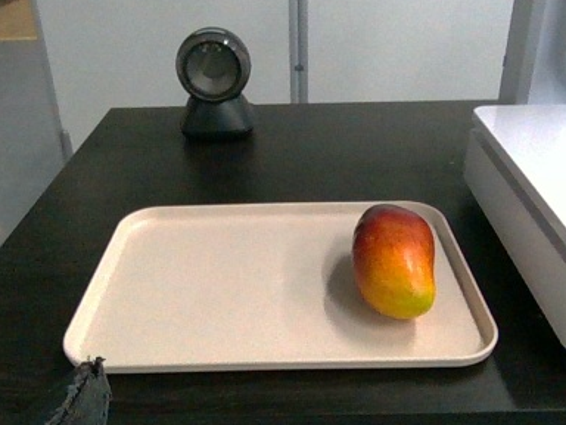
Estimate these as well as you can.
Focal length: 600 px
(1) Please say if the beige tray is on the left or right of the tool.
Solution: left
(2) How much left-right adjustment before the fingers are lined up with the dark red mango, in metres?
Solution: right: 0.068m
(3) if the hand moves 0.2m straight ahead, does it still fall short of the dark red mango
Return a boolean.
Solution: true
(4) How deep is the beige tray relative to the fingertips, in the gripper's pointing direction, in metres?
Solution: roughly 0.317m
